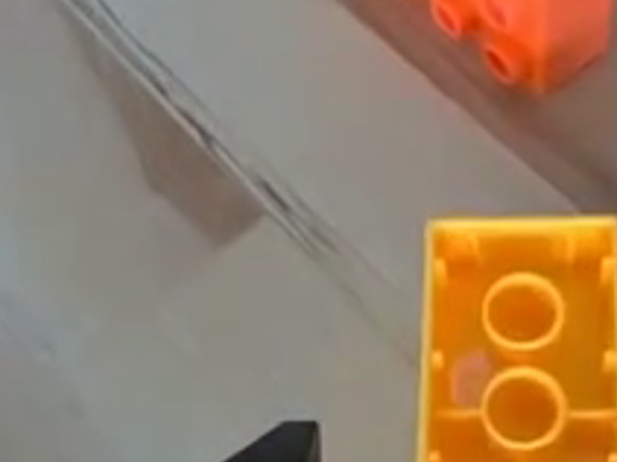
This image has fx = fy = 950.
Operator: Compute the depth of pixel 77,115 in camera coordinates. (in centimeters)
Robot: It's about 21.8 cm away.
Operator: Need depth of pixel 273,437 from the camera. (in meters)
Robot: The camera is 0.099 m from pixel 273,437.
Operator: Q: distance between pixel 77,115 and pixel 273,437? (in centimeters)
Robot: I get 13.6 cm.
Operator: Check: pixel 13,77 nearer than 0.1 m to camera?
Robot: No.
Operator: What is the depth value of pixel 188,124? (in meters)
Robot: 0.210 m, roughly.
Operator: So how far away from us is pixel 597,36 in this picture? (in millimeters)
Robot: 192 mm, roughly.
